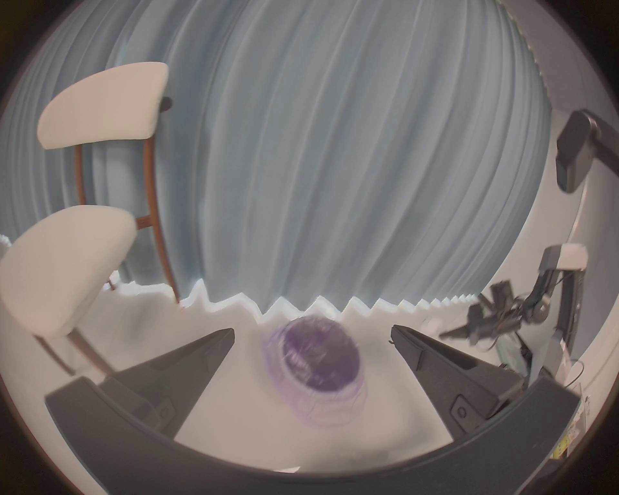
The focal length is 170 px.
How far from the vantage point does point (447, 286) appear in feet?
3.298

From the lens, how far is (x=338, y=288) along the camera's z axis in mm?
766

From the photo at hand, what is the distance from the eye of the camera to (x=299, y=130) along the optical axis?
1.124ft

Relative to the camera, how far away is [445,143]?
1.502ft

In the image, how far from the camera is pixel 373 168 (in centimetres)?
52.6

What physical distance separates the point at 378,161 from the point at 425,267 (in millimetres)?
655

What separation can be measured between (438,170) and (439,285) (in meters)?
0.829

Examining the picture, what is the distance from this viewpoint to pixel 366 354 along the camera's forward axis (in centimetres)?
64.6

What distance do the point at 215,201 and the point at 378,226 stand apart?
54.1 centimetres

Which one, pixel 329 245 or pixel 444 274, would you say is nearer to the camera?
pixel 329 245

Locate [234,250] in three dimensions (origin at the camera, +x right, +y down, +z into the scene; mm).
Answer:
(-268, 7, 567)

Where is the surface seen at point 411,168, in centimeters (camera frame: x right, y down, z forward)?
(33.6, -26.2, 46.5)

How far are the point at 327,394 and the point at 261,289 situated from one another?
41.3 centimetres

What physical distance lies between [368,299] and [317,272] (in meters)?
0.435

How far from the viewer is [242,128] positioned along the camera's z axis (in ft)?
1.142

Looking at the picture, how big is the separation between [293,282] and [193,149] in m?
0.594

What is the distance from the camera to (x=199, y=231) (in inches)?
20.14

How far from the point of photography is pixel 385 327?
803 millimetres

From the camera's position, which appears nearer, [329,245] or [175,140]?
[175,140]

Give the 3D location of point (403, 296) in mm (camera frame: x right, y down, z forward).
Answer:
(572, 292, 914)

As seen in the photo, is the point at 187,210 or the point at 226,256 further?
the point at 226,256

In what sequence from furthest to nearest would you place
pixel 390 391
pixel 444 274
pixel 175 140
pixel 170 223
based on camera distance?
1. pixel 444 274
2. pixel 390 391
3. pixel 170 223
4. pixel 175 140

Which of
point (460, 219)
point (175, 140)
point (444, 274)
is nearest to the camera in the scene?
point (175, 140)
